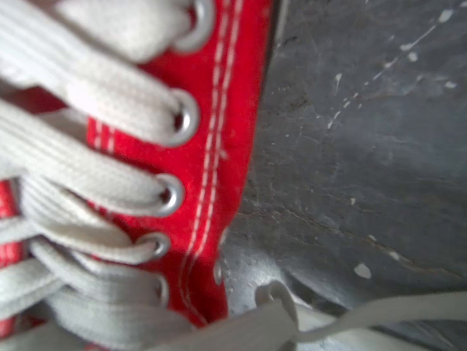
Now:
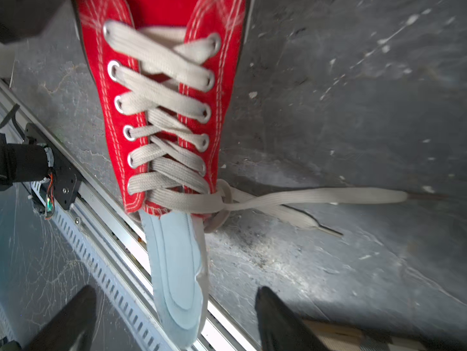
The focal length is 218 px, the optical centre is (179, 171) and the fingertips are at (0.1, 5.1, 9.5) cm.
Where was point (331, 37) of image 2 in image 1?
[334, 45]
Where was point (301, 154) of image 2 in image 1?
[308, 203]
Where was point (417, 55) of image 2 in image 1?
[461, 63]
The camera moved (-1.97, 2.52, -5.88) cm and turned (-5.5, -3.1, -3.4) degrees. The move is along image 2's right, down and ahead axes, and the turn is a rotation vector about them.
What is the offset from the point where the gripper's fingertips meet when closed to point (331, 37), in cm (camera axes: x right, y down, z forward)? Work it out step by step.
In image 1: (334, 45)
Lens distortion: small
With the camera's turn undone = (334, 45) rotated by (5.5, 3.1, 3.4) degrees = (372, 20)
Parallax in x = 372 - 331 = 41 px
Pixels from centre = 372 - 179 = 193 px
Depth = (focal length × move right - pixels from centre × move ahead) / parallax = (218 × (-1.97) - 193 × (-5.88)) / 41 = (-429.46 - (-1134.84)) / 41 = 705.38 / 41 = 17.2 cm
Right of the camera ≈ 12.2 cm
Down from the camera ≈ -9.9 cm
Offset = (right, down, depth) - fingertips = (12.2, -9.9, 17.2) - (0.1, 5.1, 9.5) = (12.1, -15.0, 7.7) cm
Between the fingers? no
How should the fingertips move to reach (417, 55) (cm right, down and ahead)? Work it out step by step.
In image 1: (461, 63)
Lens distortion: small
With the camera's turn undone = (461, 63) rotated by (5.5, 3.1, 3.4) degrees = (520, 45)
Parallax in x = 520 - 417 = 103 px
Pixels from centre = 520 - 179 = 341 px
Depth = (focal length × move right - pixels from centre × move ahead) / parallax = (218 × (-1.97) - 341 × (-5.88)) / 103 = (-429.46 - (-2005.08)) / 103 = 1575.62 / 103 = 15.3 cm
Right of the camera ≈ 16.8 cm
Down from the camera ≈ -7.6 cm
Offset = (right, down, depth) - fingertips = (16.8, -7.6, 15.3) - (0.1, 5.1, 9.5) = (16.7, -12.7, 5.8) cm
Between the fingers? no
